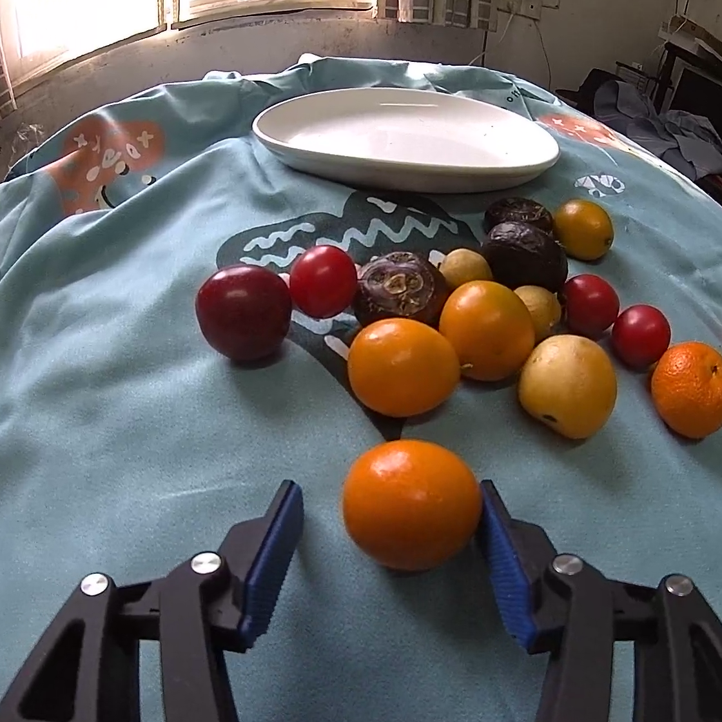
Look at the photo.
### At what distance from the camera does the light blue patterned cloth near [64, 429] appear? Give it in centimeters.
approx. 12.8 centimeters

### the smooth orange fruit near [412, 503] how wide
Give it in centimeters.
approx. 3.6 centimeters

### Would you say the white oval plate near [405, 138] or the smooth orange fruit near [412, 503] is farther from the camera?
the white oval plate

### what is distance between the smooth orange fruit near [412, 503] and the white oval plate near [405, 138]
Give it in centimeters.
approx. 32.7 centimeters

